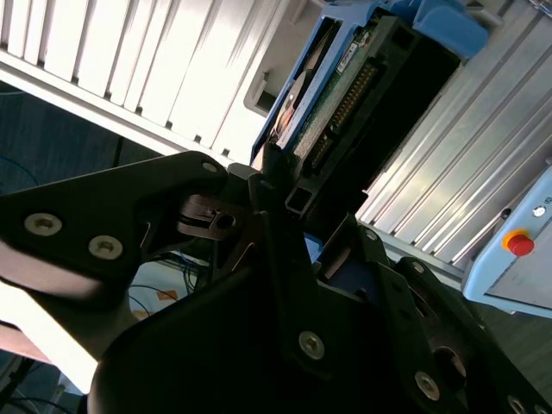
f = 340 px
Please work out how wide the red button is. (Unit: millimetres) Tell me briefly. 27 mm
